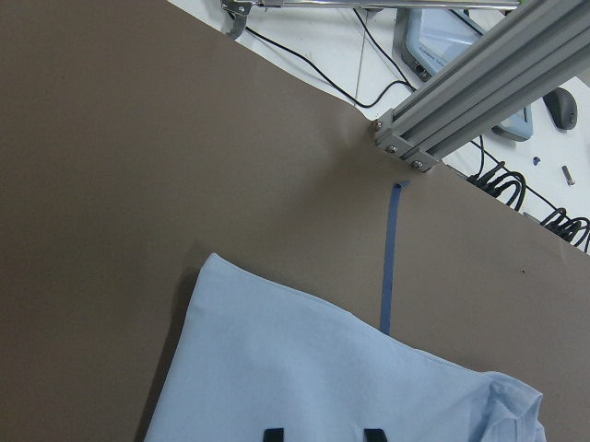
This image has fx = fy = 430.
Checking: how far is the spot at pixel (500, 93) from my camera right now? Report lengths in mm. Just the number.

335

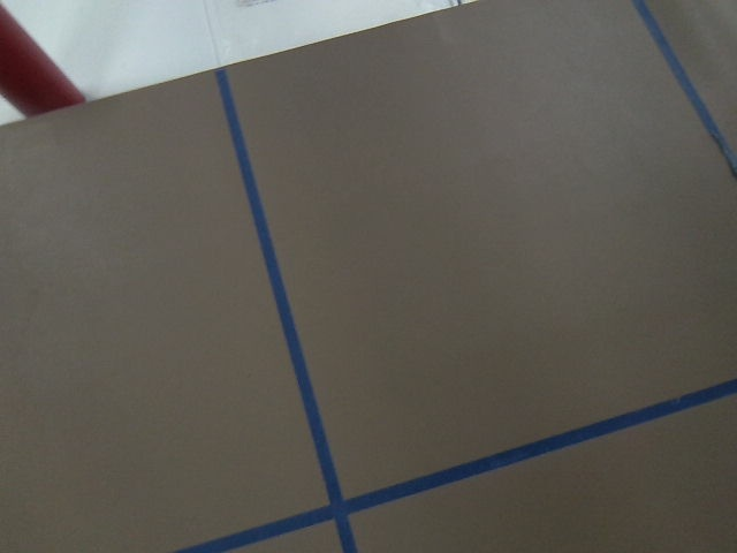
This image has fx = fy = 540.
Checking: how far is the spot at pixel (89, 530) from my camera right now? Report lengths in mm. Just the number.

385

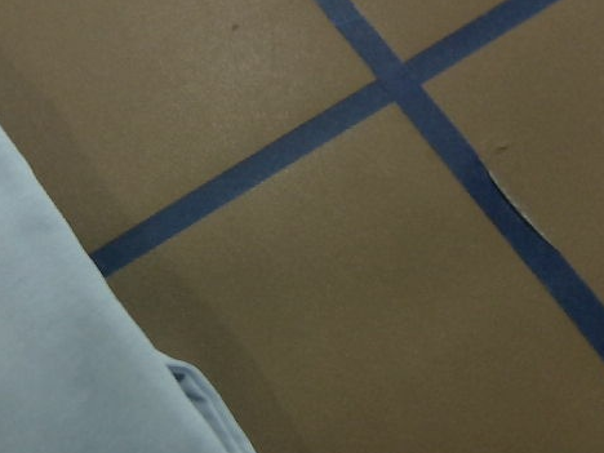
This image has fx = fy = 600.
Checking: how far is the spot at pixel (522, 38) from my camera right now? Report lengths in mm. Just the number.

202

